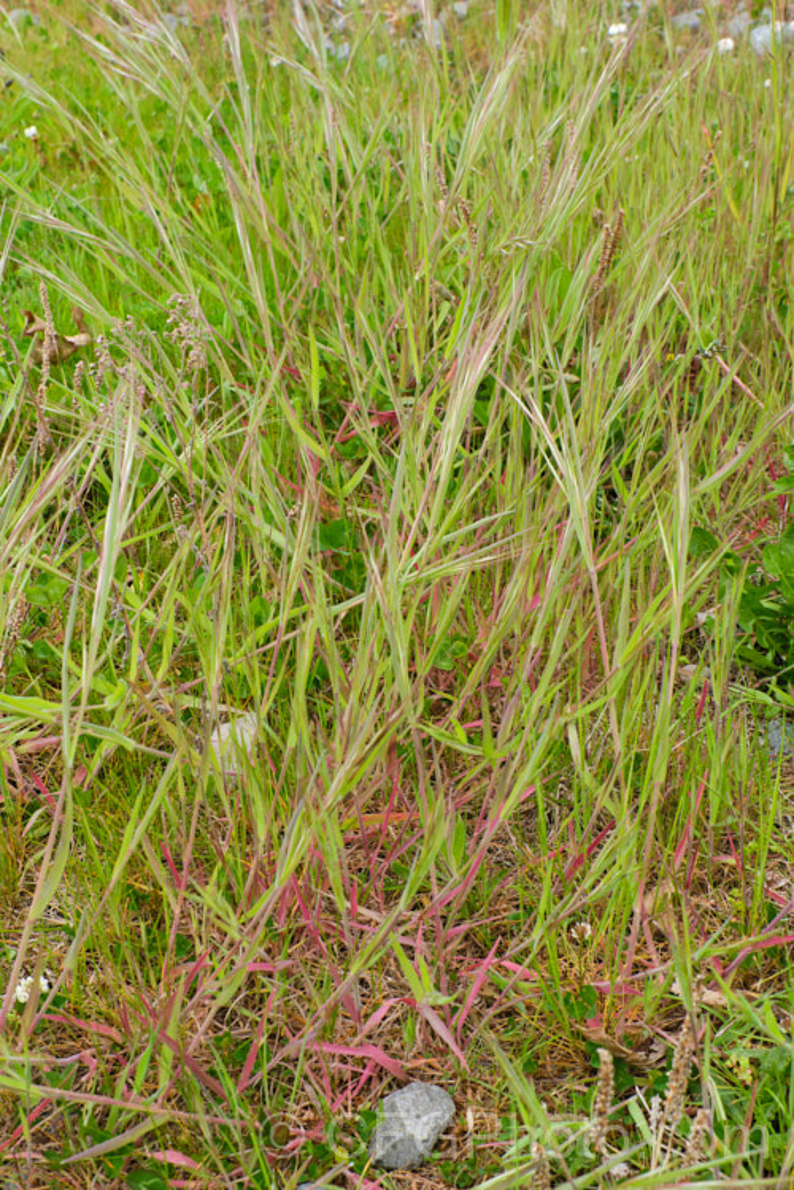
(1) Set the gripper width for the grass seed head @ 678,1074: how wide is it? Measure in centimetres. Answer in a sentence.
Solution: The width across the grass seed head @ 678,1074 works out to 0.9 cm.
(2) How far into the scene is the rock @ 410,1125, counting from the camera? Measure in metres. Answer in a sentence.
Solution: From the viewpoint of this photo, the rock @ 410,1125 is 0.887 m away.
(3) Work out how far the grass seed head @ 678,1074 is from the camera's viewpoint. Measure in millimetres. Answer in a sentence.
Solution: The grass seed head @ 678,1074 is at a depth of 780 mm.
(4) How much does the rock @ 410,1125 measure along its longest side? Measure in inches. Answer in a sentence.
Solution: Based on the photo, the length of the rock @ 410,1125 is estimated at 2.2 in.
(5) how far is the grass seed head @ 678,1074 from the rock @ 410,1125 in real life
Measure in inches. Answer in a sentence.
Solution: The 3D distance between the rock @ 410,1125 and the grass seed head @ 678,1074 comes to 7.0 in.
